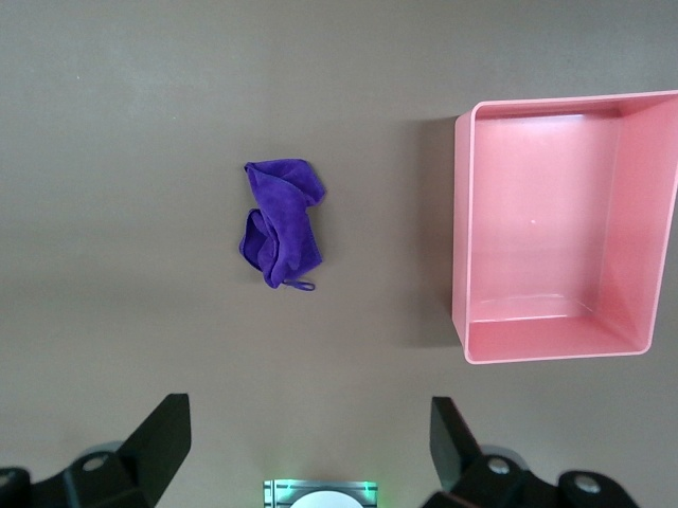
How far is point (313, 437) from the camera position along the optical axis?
0.68m

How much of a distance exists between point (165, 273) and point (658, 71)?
720mm

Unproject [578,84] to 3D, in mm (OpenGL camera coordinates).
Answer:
(308, 223, -528)

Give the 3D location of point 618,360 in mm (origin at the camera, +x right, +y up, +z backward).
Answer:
(436, -165, -641)

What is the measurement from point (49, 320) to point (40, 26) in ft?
1.33

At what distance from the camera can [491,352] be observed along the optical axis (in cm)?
53.4

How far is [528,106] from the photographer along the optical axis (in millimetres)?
470

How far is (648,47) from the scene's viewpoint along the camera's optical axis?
517 mm

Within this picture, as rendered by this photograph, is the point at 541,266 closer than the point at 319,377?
Yes

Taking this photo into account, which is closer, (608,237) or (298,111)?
(298,111)

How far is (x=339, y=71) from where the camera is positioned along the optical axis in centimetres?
52.3

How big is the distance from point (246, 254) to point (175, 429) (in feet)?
1.47

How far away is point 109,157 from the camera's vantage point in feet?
1.81

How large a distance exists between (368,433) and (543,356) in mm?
314

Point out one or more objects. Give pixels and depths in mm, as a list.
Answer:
- cloth [280,236]: 509 mm

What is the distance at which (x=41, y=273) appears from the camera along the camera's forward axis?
59.5cm

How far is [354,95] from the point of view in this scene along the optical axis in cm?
53.1

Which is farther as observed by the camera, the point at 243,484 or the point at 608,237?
the point at 243,484
